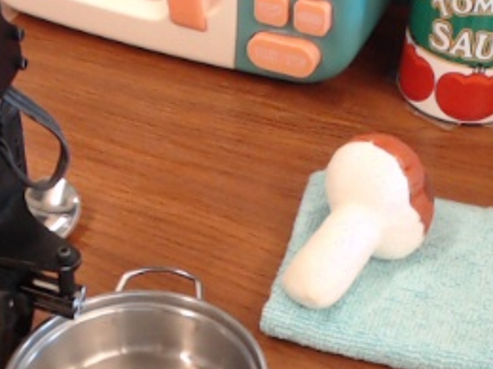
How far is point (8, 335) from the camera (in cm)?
44.8
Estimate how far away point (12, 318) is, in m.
0.442
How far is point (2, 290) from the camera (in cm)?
43.2
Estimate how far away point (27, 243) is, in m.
0.429
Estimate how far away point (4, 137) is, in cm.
42.2
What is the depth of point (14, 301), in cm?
43.8
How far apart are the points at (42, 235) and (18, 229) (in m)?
0.010
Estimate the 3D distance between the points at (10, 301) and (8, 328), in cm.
1.3
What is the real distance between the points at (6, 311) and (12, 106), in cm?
7.6
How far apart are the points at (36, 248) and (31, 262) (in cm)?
0.7
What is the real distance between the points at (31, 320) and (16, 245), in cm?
5.3
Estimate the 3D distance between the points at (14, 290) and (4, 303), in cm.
0.6
